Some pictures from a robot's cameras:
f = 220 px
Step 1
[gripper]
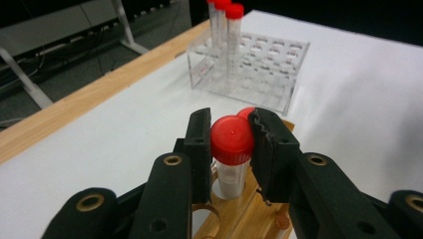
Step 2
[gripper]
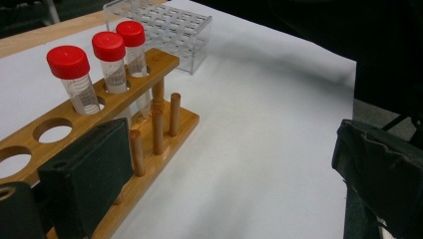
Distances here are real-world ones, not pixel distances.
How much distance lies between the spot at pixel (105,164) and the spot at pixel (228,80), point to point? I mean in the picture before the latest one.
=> 198 mm
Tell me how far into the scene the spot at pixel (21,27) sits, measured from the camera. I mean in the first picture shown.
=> 1236 mm
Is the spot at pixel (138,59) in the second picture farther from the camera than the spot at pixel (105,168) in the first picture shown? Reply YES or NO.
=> NO
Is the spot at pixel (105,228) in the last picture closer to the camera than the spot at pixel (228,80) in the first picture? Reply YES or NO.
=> YES
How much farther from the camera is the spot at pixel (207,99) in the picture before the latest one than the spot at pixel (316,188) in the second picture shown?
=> 94 mm
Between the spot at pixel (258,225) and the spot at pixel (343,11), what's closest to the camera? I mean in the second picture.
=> The spot at pixel (258,225)
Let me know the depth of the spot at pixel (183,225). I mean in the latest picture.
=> 195 mm
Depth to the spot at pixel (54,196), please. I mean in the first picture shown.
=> 232 mm
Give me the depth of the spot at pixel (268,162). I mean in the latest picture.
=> 257 mm
